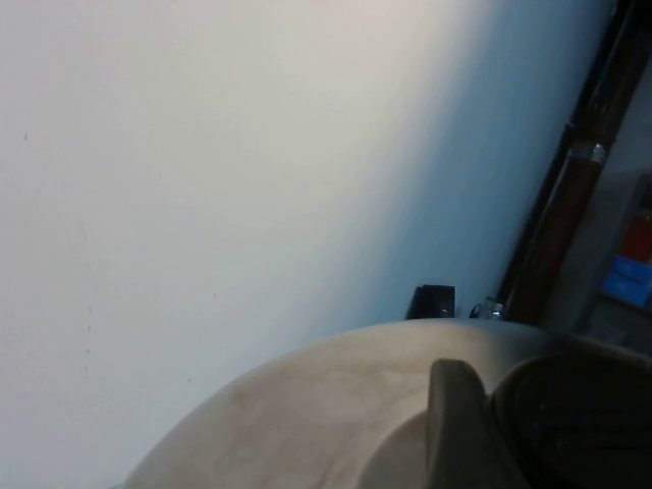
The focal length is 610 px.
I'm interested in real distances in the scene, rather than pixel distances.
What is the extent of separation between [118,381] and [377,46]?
0.38 metres

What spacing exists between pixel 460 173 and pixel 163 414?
0.55 metres

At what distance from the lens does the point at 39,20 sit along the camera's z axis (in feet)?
1.09

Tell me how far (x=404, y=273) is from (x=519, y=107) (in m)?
0.33

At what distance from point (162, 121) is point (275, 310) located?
27.8 centimetres

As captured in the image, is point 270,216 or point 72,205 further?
point 270,216

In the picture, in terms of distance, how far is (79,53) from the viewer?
35.5cm

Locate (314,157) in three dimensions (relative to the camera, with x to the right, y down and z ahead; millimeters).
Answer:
(-8, -90, 581)

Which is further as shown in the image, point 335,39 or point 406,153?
point 406,153

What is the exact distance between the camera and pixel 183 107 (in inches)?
16.84

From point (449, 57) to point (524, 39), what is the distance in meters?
0.22

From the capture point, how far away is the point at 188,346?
55.5 centimetres

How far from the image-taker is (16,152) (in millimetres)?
349

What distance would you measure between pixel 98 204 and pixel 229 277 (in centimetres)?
16.9

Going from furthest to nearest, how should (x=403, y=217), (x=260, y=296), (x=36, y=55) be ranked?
(x=403, y=217) > (x=260, y=296) > (x=36, y=55)

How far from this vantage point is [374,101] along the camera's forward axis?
0.63m

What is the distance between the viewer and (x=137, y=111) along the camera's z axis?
0.40m

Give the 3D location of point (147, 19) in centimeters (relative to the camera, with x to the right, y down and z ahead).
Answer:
(-10.8, -14.3, 38.0)

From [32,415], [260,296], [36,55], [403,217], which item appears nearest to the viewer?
[36,55]

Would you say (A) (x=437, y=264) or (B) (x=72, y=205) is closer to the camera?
(B) (x=72, y=205)

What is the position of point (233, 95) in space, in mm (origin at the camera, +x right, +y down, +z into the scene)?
(-67, -118, 461)

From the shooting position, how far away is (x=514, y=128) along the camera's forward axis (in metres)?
1.01

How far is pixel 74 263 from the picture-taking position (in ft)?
1.36
